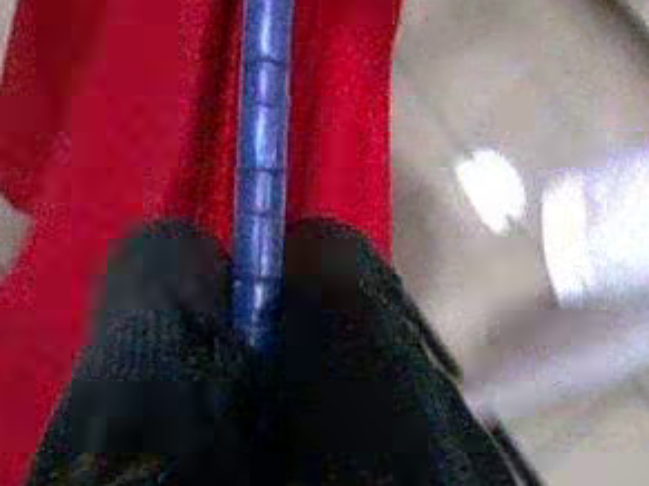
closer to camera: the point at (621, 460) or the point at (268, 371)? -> the point at (268, 371)
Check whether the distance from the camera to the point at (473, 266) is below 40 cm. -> no
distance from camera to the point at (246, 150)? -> about 9.2 cm
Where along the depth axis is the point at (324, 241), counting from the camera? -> about 8.9 cm
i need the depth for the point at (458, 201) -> about 102.5 cm
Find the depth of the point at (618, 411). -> about 101.4 cm
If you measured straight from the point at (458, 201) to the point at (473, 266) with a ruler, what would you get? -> about 7.4 cm
